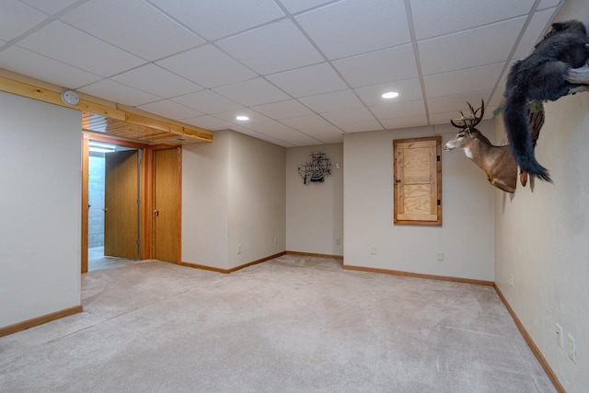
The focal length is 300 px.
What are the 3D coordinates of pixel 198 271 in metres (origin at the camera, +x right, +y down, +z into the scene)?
(-1.61, 1.24, 4.94)

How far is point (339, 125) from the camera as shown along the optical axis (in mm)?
4535

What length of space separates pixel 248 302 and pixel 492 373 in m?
2.40

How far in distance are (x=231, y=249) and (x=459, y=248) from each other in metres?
3.52

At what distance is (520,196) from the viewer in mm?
2828

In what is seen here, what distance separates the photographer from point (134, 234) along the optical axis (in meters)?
5.77

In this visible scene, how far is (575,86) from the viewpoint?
4.27 feet

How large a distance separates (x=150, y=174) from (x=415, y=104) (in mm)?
4822

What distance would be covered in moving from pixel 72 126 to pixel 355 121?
11.4 feet

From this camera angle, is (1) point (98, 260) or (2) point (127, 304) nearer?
(2) point (127, 304)

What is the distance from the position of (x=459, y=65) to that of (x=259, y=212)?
401 cm

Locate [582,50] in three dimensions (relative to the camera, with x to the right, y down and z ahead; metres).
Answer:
(1.26, -0.64, 1.30)

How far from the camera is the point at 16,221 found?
8.88 feet

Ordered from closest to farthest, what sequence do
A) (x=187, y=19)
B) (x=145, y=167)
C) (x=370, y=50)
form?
1. (x=187, y=19)
2. (x=370, y=50)
3. (x=145, y=167)

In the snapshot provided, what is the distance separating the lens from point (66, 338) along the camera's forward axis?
8.52ft

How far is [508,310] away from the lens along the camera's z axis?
3.19 meters

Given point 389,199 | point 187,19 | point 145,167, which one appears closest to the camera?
point 187,19

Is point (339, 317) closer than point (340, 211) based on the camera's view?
Yes

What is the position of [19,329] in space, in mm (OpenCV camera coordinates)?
(-2503, 1207, 2695)

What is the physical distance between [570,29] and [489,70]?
1297mm

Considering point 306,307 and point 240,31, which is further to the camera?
point 306,307

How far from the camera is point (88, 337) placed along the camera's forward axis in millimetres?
2615

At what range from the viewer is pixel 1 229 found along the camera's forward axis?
261 centimetres
